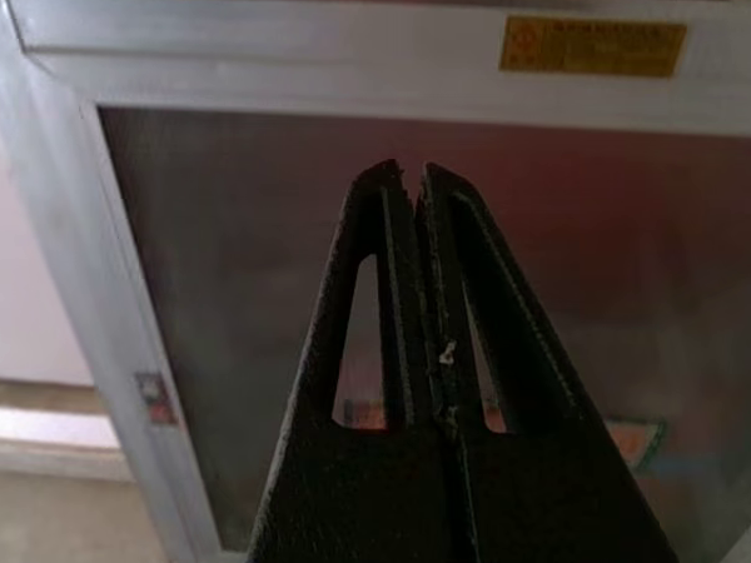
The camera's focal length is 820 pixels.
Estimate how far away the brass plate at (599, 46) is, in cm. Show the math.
Physical size ~ 9.2 cm
Edges: (503, 42), (680, 50)
Size in pixels = sqrt((680 - 503)**2 + (50 - 42)**2) = 177 px
Distance = focal length * physical size / size in pixels = 820 * 9.2 / 177 = 42.6 cm
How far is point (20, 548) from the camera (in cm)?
118.0
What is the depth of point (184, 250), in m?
0.575
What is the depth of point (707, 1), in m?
0.421
